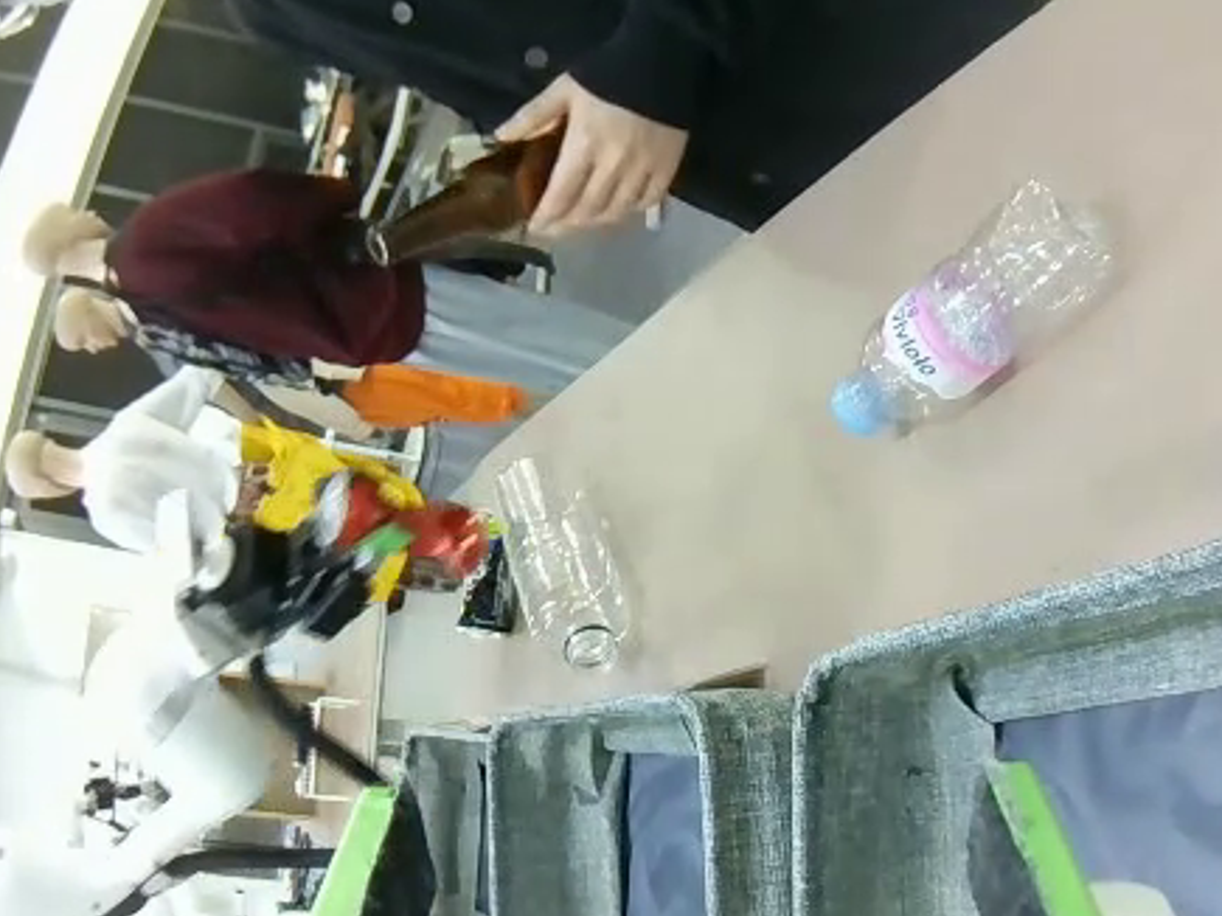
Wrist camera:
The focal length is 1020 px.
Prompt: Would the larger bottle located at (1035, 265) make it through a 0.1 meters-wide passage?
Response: yep

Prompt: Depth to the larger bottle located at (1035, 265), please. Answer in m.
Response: approx. 0.417 meters

